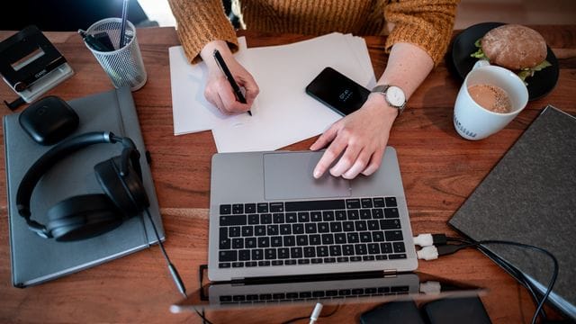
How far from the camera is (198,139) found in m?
0.73

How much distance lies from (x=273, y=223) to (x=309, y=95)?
0.96 ft

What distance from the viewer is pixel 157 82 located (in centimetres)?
80

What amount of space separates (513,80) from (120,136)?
29.3 inches

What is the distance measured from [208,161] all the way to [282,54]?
0.31 m

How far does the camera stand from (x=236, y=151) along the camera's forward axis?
0.71m

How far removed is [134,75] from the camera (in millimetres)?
757

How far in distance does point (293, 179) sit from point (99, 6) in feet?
3.51

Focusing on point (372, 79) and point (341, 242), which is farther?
point (372, 79)

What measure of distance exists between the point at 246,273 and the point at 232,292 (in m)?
0.04

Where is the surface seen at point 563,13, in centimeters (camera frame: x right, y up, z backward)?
(147, 79, -197)

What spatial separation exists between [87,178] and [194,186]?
7.3 inches

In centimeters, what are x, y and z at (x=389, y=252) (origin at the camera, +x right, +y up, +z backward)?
(17, -15, -61)

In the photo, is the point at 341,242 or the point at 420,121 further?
the point at 420,121

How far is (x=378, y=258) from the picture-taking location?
2.00ft

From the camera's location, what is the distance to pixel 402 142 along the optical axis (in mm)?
733

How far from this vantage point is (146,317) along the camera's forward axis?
58 centimetres

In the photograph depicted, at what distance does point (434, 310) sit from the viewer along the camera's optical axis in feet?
1.87

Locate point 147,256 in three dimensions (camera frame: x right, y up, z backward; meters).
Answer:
(-0.24, -0.16, -0.62)

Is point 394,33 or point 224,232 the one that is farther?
point 394,33

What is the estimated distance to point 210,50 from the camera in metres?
0.79
